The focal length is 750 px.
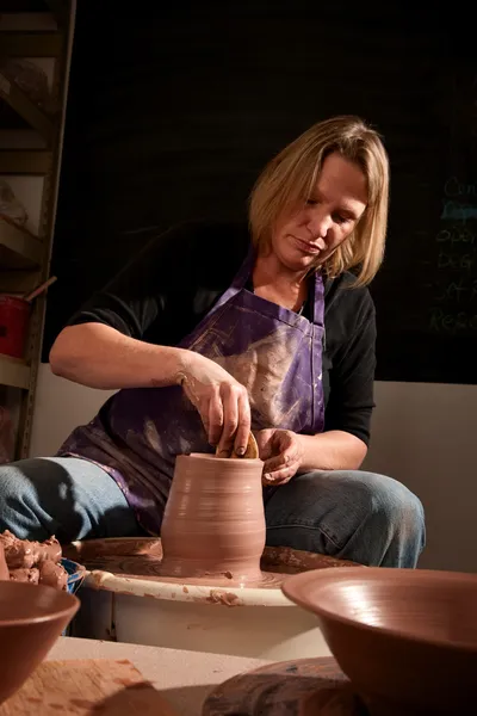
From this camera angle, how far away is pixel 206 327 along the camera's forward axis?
5.49 feet

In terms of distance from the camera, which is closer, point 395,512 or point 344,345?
point 395,512

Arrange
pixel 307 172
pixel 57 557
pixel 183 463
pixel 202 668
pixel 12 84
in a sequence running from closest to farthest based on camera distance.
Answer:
pixel 202 668, pixel 57 557, pixel 183 463, pixel 307 172, pixel 12 84

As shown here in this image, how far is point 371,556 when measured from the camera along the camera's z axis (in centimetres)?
142

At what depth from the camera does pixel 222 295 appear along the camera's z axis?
5.55 ft

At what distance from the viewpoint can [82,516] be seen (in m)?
1.42

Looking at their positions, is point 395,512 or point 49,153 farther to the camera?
point 49,153

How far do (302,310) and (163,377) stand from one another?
48 cm

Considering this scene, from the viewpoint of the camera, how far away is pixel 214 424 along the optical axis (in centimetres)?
129

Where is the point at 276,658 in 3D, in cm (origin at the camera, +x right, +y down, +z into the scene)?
(6, 45, 112)

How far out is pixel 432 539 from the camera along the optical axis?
2625mm

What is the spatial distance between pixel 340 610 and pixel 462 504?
7.08 feet

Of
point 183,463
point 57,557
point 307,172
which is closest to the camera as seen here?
point 57,557

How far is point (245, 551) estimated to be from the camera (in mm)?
1241

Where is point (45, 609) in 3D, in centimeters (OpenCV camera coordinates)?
(-14, 18, 55)

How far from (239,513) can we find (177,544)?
115 millimetres

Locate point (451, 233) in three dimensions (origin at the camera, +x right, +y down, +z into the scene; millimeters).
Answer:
(761, -446, 2676)

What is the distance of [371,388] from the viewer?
72.6 inches

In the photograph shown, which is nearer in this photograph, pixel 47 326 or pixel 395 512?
pixel 395 512

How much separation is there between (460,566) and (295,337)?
1348mm

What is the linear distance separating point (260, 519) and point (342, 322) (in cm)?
67

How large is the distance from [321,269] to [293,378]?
1.00 ft

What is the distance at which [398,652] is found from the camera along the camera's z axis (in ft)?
1.58
